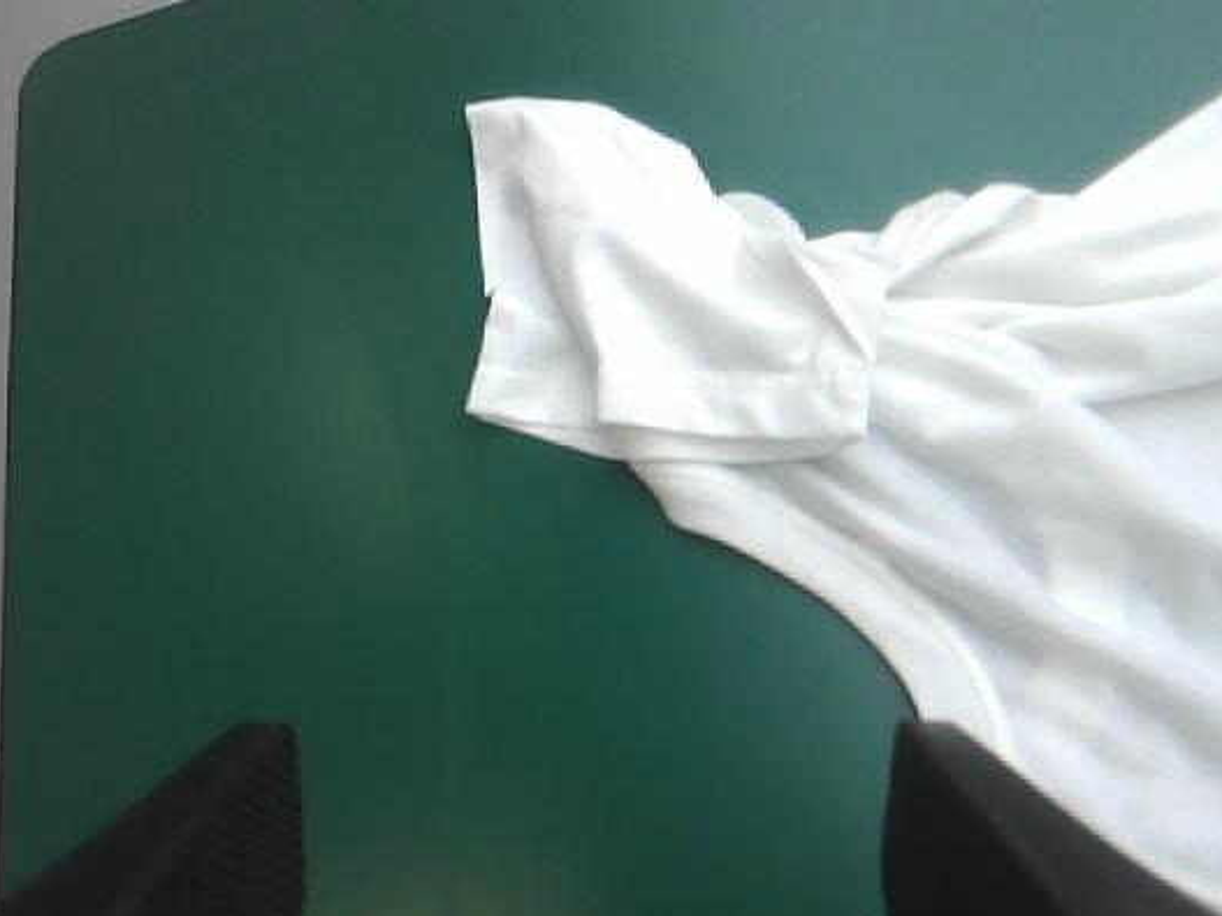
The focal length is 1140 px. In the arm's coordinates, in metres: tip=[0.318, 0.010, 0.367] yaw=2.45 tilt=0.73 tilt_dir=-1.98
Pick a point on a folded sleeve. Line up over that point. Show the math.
Folded sleeve: at (668, 288)
Spot straight below the gripper: (812, 857)
Gap right in the picture ≈ -0.035 m
Gap up in the picture ≈ 0.212 m
Picture right, in the arm's axes = (cos(yaw), sin(yaw)) = (cos(2.45), sin(2.45)) = (-0.770, 0.638)
Picture up, in the arm's axes = (-sin(yaw), cos(yaw)) = (-0.638, -0.770)
Move = gap right × picture right + gap up × picture up = -0.035 × (-0.770, 0.638) + 0.212 × (-0.638, -0.770) = (-0.108, -0.186) m
Goal = tip + move = (0.318, 0.010) + (-0.108, -0.186) = (0.210, -0.176) m
Distance to move = √((-0.108)² + (-0.186)²) = 0.215 m
Lined up before moving (within 0.02 m)? 0.215 ≥ 0.02, so no
